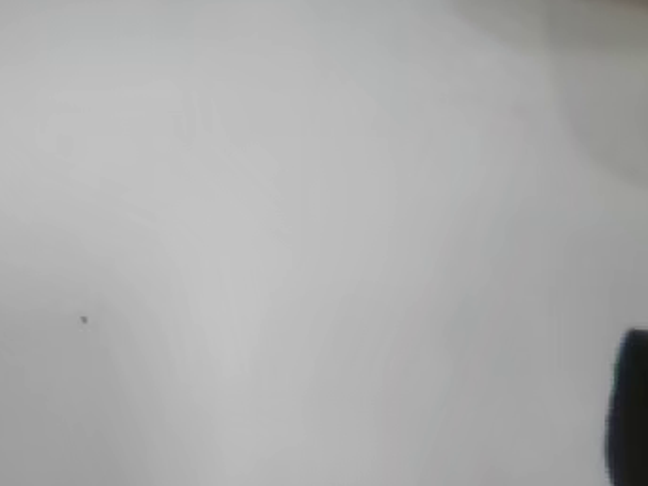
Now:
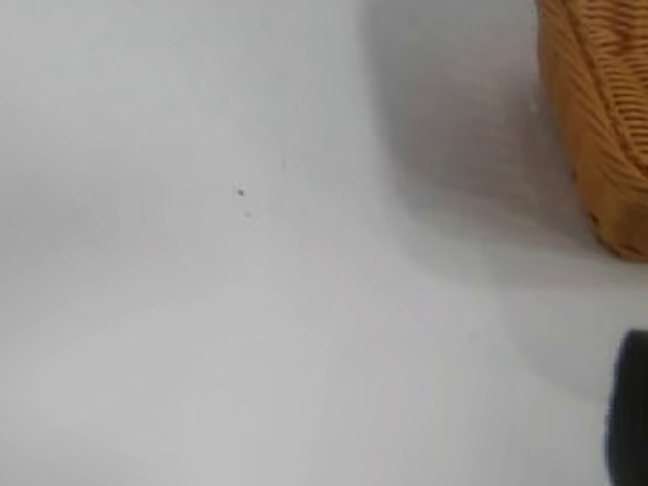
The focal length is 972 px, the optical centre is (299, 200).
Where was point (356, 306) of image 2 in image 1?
[392, 69]
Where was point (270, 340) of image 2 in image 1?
[291, 108]
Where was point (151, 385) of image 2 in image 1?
[156, 158]
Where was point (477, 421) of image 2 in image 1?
[519, 208]
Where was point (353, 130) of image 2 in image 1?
out of view
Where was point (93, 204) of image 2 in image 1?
out of view
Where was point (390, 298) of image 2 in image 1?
[431, 61]
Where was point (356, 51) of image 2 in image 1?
out of view
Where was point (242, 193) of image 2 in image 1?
out of view
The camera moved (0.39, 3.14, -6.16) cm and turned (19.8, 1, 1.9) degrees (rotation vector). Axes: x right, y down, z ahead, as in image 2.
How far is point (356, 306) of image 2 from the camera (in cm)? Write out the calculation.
In image 1: (392, 69)
Lens distortion: small
Without the rotation = (392, 69) rotated by (-19.8, -1, -1.9) degrees = (377, 406)
Disparity in y = 406 − 306 = 100 px
Pixels from centre = 406 − 200 = 206 px
Depth = (focal length × move down − pixels from centre × move ahead) / disparity = (972 × 3.14 − 206 × (-6.16)) / 100 = (3052.08 − (-1268.96)) / 100 = 4321.04 / 100 = 43.2 cm
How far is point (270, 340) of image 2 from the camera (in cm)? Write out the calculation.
In image 1: (291, 108)
Lens distortion: small
Without the rotation = (291, 108) rotated by (-19.8, -1, -1.9) degrees = (276, 450)
Disparity in y = 450 − 340 = 110 px
Pixels from centre = 450 − 200 = 250 px
Depth = (focal length × move down − pixels from centre × move ahead) / disparity = (972 × 3.14 − 250 × (-6.16)) / 110 = (3052.08 − (-1540)) / 110 = 4592.08 / 110 = 41.7 cm
